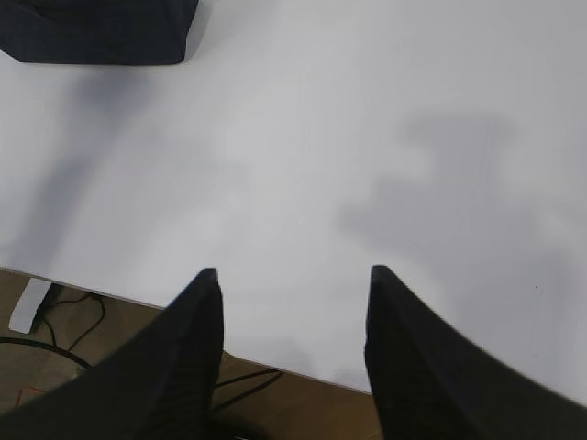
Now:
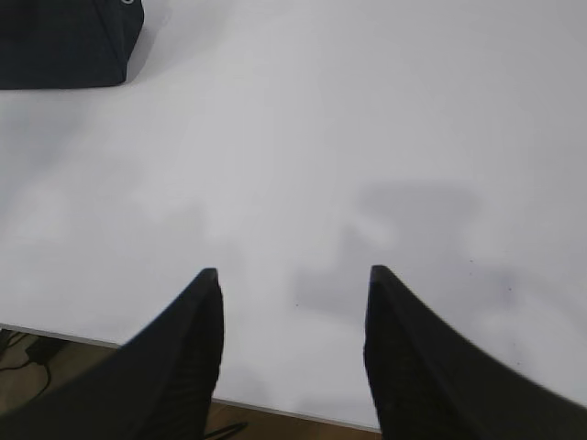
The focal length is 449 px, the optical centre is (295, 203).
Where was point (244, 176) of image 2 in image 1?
[294, 160]
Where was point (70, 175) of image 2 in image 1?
[137, 151]
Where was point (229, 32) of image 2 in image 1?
[283, 8]
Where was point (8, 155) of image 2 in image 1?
[81, 128]
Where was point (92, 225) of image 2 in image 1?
[158, 199]
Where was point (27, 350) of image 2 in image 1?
hidden
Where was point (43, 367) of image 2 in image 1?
[98, 301]
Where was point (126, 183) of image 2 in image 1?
[187, 162]
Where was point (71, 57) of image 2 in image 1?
[137, 36]
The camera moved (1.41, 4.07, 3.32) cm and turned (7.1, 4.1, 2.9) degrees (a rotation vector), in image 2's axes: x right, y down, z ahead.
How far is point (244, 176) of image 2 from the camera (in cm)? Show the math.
In image 1: (294, 160)
Lens distortion: small
Corrected for the turn = (294, 160) rotated by (-7.1, -4.1, -2.9) degrees = (261, 217)
Shift in y = 217 - 176 = 41 px
Pixels from centre = 217 - 203 = 14 px
Depth = (focal length × move down - pixels from centre × move ahead) / shift = (449 × 4.07 - 14 × 3.32) / 41 = (1827.43 - 46.48) / 41 = 1780.95 / 41 = 43.4 cm
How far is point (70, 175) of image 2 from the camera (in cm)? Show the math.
In image 1: (137, 151)
Lens distortion: small
Corrected for the turn = (137, 151) rotated by (-7.1, -4.1, -2.9) degrees = (100, 215)
Shift in y = 215 - 175 = 40 px
Pixels from centre = 215 - 203 = 12 px
Depth = (focal length × move down - pixels from centre × move ahead) / shift = (449 × 4.07 - 12 × 3.32) / 40 = (1827.43 - 39.84) / 40 = 1787.59 / 40 = 44.7 cm
